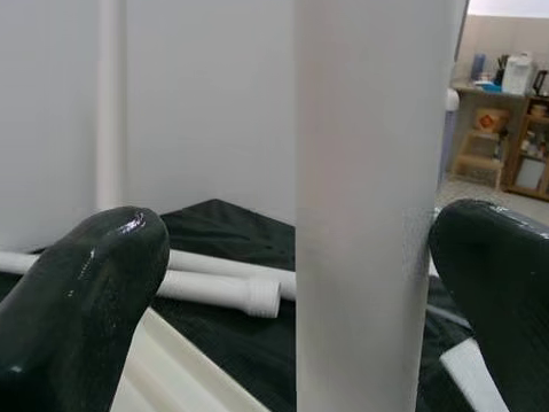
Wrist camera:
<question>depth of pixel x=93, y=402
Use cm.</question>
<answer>Pixel x=93, y=402 sits about 6.6 cm away.</answer>
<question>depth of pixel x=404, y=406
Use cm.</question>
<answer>Pixel x=404, y=406 sits about 10.8 cm away.</answer>
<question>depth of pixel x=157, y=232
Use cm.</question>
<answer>Pixel x=157, y=232 sits about 9.2 cm away.</answer>
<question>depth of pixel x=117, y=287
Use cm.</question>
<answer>Pixel x=117, y=287 sits about 7.4 cm away.</answer>
